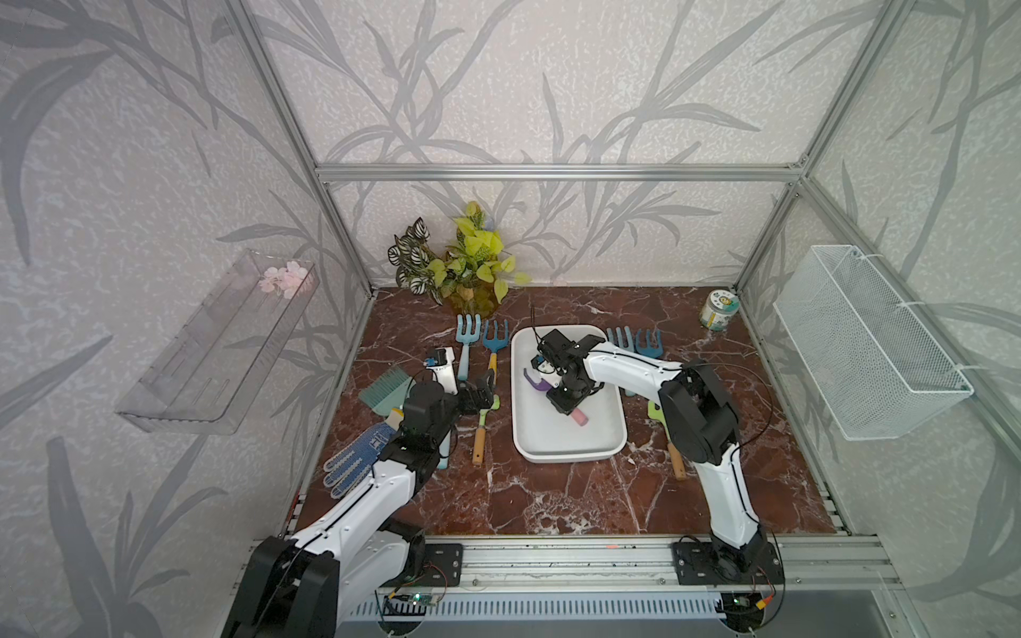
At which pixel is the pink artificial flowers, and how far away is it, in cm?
(287, 280), 78.1 cm
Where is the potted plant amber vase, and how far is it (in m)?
(469, 273), 1.025 m
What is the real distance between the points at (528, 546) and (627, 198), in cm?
86.2
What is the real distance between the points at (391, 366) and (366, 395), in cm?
10.1
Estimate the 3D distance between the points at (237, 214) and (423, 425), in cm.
54.9
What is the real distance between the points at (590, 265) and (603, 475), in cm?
62.3
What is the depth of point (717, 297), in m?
1.09
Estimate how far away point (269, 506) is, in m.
0.83
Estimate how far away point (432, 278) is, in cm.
94.8
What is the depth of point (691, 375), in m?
0.59
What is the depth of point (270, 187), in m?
0.84
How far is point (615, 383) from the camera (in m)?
0.67
